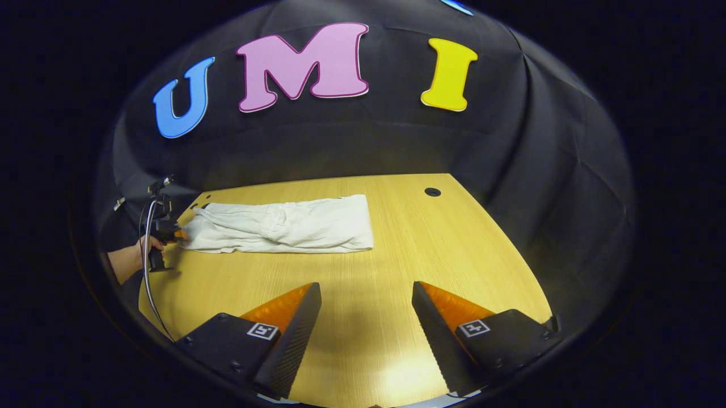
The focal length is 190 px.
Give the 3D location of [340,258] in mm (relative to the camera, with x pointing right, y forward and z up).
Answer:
(-49, 364, -118)

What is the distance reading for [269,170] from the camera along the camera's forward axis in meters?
0.577

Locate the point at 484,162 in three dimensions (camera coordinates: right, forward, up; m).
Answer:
(0.479, 0.585, 0.209)

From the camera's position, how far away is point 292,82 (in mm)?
343

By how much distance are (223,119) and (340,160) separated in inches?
17.45

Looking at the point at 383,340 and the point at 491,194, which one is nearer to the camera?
the point at 383,340

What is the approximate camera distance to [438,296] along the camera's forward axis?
112 millimetres

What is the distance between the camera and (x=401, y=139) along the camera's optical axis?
0.539 metres

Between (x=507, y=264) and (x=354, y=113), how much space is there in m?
0.595

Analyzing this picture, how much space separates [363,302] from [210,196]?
0.768 m

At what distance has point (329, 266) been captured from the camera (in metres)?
0.346

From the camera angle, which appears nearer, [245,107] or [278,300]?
[278,300]

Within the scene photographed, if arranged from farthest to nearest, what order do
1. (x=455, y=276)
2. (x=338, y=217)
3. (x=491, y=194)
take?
(x=491, y=194), (x=338, y=217), (x=455, y=276)

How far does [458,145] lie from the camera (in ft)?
1.833

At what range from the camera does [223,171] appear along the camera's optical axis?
1.779ft

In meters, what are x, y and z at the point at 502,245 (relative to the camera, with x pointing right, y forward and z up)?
(0.344, 0.345, -0.103)

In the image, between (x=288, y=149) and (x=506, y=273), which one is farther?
(x=288, y=149)

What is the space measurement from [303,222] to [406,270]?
0.249m

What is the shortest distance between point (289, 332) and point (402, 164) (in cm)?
63.1

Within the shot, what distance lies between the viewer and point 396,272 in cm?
32.7

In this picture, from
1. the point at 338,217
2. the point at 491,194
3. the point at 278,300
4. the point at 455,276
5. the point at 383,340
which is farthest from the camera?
the point at 491,194

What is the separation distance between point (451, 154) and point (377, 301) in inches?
23.56

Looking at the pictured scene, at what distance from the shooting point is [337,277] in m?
0.320
